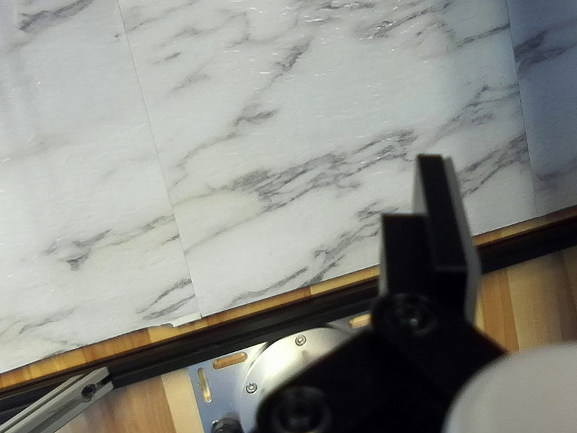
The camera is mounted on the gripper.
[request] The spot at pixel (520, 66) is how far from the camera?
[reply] It's about 60.3 cm away.
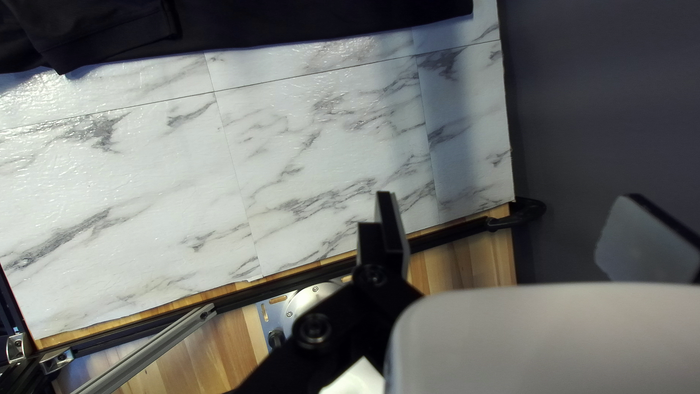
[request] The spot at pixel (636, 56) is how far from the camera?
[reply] It's about 48.5 cm away.
